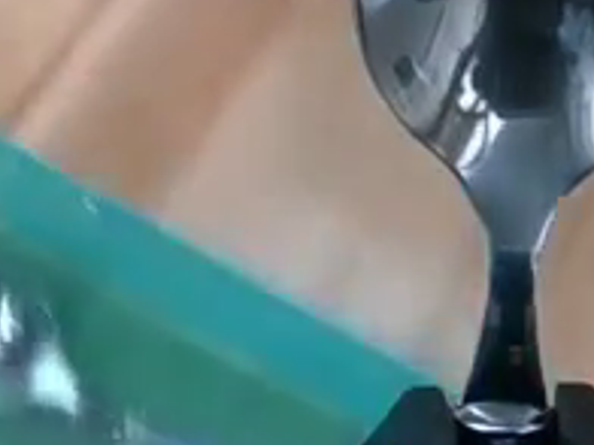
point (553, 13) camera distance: 0.09 m.
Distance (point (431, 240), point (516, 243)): 0.17 m.
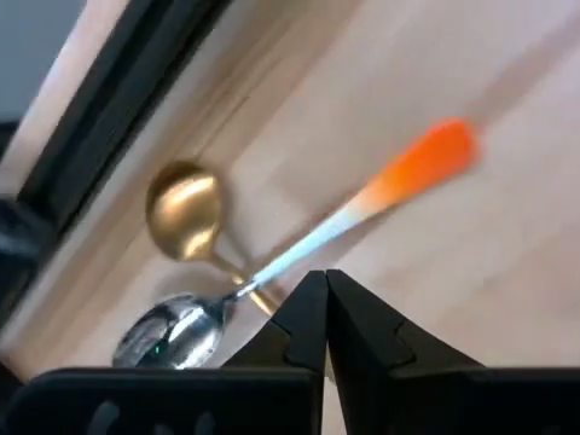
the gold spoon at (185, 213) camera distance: 0.16 m.
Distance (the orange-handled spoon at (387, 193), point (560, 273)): 0.07 m.
